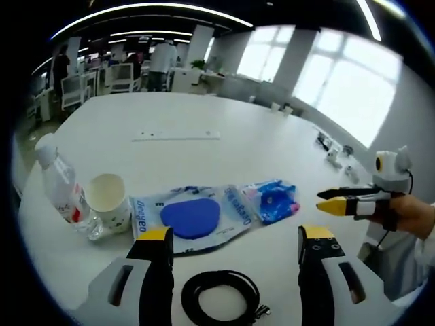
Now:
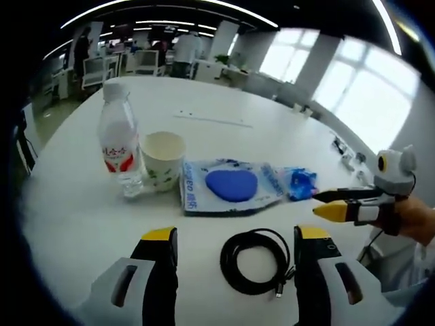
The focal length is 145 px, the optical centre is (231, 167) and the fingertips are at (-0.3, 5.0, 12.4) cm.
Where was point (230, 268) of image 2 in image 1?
[193, 308]
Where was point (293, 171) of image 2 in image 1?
[266, 188]
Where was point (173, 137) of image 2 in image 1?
[114, 179]
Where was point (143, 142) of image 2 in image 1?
[87, 190]
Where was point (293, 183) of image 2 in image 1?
[265, 204]
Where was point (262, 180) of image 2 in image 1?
[226, 207]
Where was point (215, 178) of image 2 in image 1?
[170, 213]
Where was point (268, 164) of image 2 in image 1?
[234, 186]
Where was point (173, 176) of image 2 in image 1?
[122, 220]
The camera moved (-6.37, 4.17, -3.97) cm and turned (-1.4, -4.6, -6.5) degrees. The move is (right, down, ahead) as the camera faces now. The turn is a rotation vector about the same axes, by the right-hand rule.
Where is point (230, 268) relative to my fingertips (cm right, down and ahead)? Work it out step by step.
In image 1: (193, 308)
Lens distortion: too large to triangulate
Estimated depth ≈ 16.6 cm
Right of the camera ≈ -0.2 cm
Down from the camera ≈ 14.0 cm
Offset = (right, down, depth) − fingertips = (-0.2, 14.0, 16.6) − (-0.3, 5.0, 12.4) = (0.1, 9.0, 4.2) cm
Between the fingers? no
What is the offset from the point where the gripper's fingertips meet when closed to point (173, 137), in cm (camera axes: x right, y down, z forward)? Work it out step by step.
In image 1: (114, 179)
Lens distortion: too large to triangulate
Estimated depth ≈ 21.3 cm
Right of the camera ≈ -9.2 cm
Down from the camera ≈ -4.8 cm
Offset = (right, down, depth) − fingertips = (-9.2, -4.8, 21.3) − (-0.3, 5.0, 12.4) = (-8.9, -9.8, 8.9) cm
Between the fingers? no
